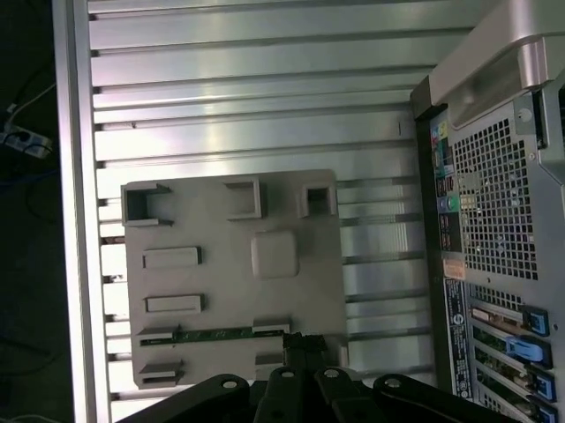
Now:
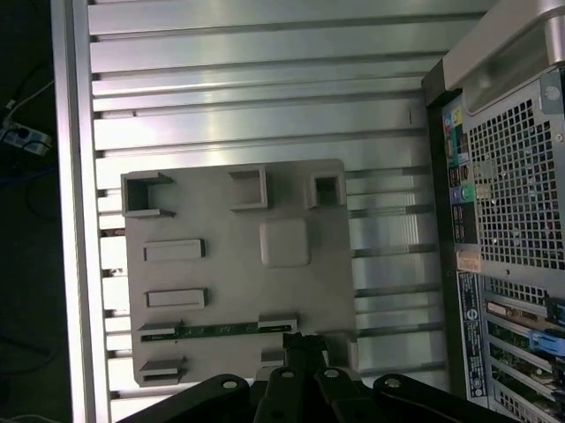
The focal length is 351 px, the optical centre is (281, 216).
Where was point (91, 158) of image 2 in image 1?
[92, 168]
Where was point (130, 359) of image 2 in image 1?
[129, 362]
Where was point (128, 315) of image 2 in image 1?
[128, 319]
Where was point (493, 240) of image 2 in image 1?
[476, 249]
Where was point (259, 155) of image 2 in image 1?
[254, 165]
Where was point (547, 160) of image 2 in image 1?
[522, 177]
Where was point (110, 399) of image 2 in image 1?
[111, 401]
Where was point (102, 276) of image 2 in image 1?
[103, 282]
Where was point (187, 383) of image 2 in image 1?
[185, 385]
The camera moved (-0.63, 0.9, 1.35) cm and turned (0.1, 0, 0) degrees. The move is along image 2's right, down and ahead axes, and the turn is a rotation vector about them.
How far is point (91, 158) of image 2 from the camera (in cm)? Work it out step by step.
In image 1: (92, 168)
Lens distortion: small
With the camera's turn undone = (92, 168) rotated by (-0.1, 0, 0) degrees = (92, 169)
Parallax in y = 169 − 158 = 11 px
Pixels from centre = 169 − 216 = -47 px
Depth = (focal length × move down − pixels from centre × move ahead) / parallax = (351 × 0.9 − (-47) × 1.35) / 11 = (315.9 − (-63.45)) / 11 = 379.35 / 11 = 34.5 cm
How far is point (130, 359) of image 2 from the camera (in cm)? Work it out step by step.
In image 1: (129, 362)
Lens distortion: small
With the camera's turn undone = (129, 362) rotated by (-0.1, 0, 0) degrees = (129, 363)
Parallax in y = 363 − 359 = 4 px, too small to triangulate
Depth ≈ 34.0 cm
